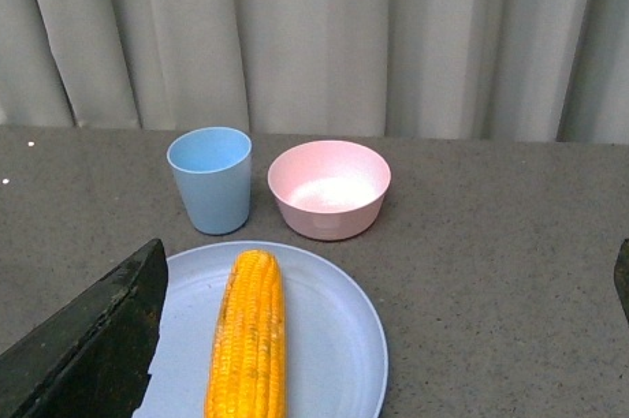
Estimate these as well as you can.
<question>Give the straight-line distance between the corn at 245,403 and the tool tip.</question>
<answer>about 27.1 centimetres</answer>
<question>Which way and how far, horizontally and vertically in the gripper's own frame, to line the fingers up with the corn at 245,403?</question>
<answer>left 6.2 centimetres; down 23.4 centimetres</answer>
